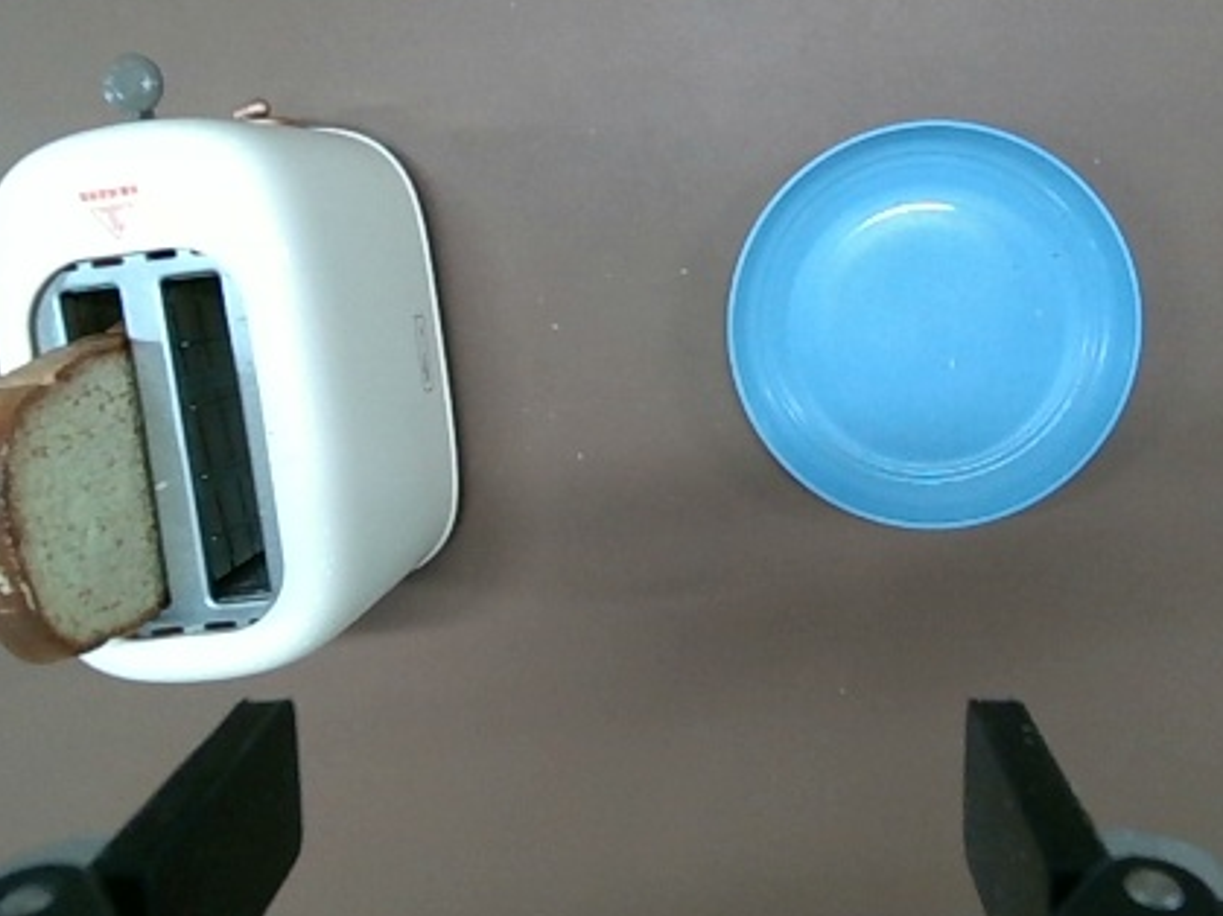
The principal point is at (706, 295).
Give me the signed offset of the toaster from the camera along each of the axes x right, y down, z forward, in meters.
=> (-0.171, -0.018, 0.425)
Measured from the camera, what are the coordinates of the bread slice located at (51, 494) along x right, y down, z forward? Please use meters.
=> (-0.223, 0.068, 0.382)
